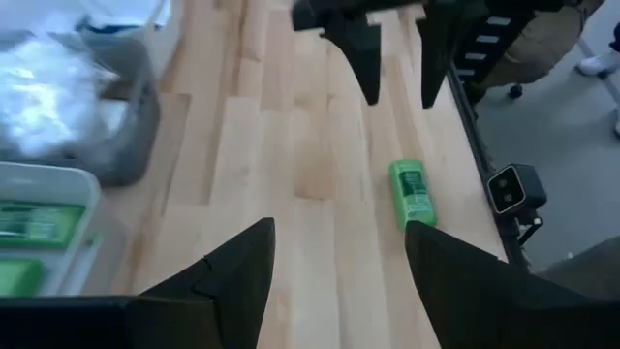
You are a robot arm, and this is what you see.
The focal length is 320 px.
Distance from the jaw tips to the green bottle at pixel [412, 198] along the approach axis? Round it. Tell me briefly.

Approximately 8 inches.

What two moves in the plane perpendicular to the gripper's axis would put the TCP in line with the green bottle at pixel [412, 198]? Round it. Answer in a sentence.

The sideways and vertical offset from the gripper's axis to the green bottle at pixel [412, 198] is 4 inches right and 3 inches down.

